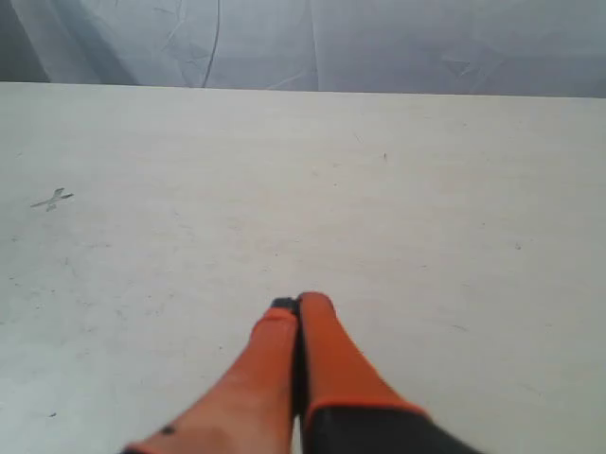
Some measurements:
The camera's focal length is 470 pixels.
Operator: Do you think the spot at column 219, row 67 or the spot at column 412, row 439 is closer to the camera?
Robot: spot at column 412, row 439
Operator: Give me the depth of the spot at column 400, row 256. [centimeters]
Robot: 40.0
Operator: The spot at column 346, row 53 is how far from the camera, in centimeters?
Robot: 79.0
